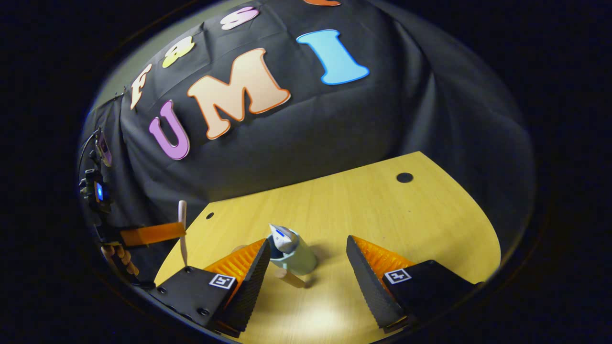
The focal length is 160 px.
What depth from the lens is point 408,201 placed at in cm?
32.4

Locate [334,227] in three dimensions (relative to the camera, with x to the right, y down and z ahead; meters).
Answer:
(0.068, 0.145, 0.355)

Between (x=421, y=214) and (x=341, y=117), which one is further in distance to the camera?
(x=341, y=117)

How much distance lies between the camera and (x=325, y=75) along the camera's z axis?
417mm

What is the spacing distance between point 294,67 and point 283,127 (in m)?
0.262

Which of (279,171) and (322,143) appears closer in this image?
(322,143)

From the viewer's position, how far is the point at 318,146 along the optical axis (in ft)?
1.801

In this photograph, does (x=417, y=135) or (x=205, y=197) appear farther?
(x=205, y=197)

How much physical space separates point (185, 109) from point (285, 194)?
61.5 cm

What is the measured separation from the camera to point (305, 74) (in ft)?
1.379

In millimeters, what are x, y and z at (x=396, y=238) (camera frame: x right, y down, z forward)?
(186, 146, 254)

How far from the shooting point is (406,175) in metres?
0.413

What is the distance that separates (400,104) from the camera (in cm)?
44.0

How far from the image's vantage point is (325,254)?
0.288 meters

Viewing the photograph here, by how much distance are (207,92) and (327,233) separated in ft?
2.282

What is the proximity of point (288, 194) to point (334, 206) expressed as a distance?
8.44 inches

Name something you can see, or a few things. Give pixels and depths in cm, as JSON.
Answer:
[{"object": "cup", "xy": [296, 258], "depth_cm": 21.7}, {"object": "desk", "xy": [382, 210], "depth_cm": 34.1}, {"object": "toothpaste", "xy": [282, 237], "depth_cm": 21.3}]

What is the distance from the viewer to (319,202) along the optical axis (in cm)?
46.9
